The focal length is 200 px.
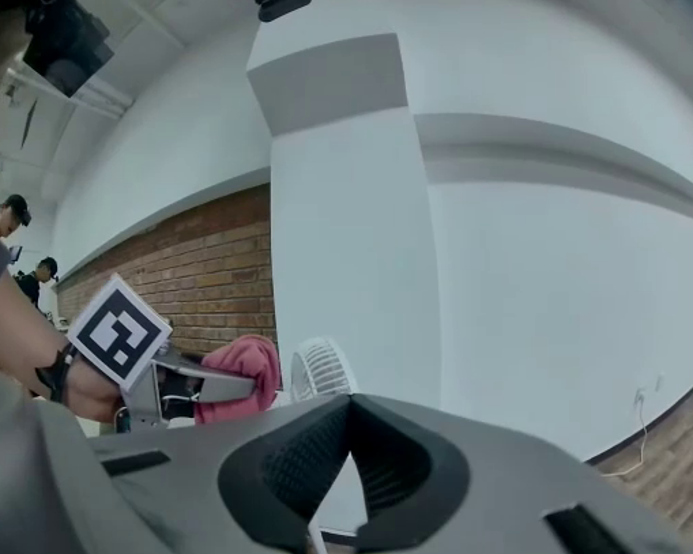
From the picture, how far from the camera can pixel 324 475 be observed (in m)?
0.07

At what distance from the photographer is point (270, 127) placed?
1.700ft

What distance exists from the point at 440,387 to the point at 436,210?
20.15 inches

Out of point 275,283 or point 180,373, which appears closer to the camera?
point 180,373

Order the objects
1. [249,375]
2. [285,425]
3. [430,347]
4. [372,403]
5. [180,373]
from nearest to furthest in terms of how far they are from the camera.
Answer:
[285,425], [372,403], [180,373], [249,375], [430,347]

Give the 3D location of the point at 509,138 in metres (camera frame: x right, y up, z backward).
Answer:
(0.549, 0.482, -0.516)

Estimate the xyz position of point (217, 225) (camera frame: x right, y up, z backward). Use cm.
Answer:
(-55.5, 22.9, -79.3)

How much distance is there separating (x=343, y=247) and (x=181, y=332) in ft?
3.07

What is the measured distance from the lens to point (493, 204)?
0.57 meters

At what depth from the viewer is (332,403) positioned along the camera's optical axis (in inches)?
3.61

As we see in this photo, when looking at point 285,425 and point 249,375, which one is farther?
point 249,375

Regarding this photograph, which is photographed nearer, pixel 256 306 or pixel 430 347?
pixel 430 347

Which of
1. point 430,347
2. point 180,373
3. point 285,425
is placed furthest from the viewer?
point 430,347

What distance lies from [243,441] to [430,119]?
2.382 feet

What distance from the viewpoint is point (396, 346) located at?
0.44 m

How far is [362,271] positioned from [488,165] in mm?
590

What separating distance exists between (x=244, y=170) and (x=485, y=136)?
2.653 feet

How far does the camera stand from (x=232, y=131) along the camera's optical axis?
637mm

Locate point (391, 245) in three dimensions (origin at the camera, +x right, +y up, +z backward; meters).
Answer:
(0.101, 0.071, -0.453)

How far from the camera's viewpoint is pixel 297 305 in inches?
19.58

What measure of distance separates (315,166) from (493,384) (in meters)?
0.85

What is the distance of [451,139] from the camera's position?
1.879ft

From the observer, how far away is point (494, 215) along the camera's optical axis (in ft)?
1.86
